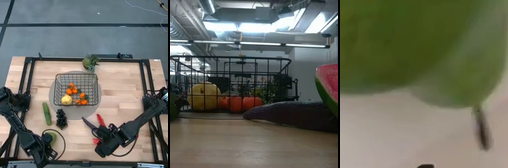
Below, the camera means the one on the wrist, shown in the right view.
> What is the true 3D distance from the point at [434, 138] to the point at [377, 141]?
Around 2.0cm, point to point.
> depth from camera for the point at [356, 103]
Close to 11.9cm.
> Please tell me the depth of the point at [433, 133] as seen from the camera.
Its depth is about 12.7cm.
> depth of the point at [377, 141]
12.5cm or so.
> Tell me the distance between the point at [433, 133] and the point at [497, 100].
Around 2.6cm.
